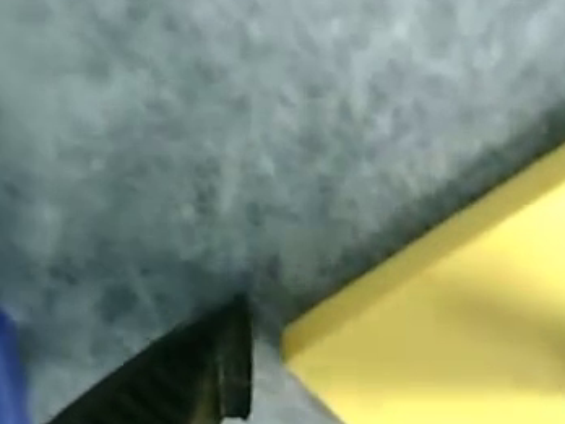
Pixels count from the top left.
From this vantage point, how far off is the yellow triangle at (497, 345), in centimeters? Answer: About 11.4 centimeters
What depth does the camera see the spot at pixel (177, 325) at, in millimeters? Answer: About 123 millimeters
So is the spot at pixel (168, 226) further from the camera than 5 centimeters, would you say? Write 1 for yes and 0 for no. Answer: 1
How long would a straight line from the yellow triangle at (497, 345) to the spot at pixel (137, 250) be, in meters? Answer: About 0.058 meters
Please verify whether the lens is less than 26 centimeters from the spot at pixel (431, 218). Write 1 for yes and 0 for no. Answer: 1
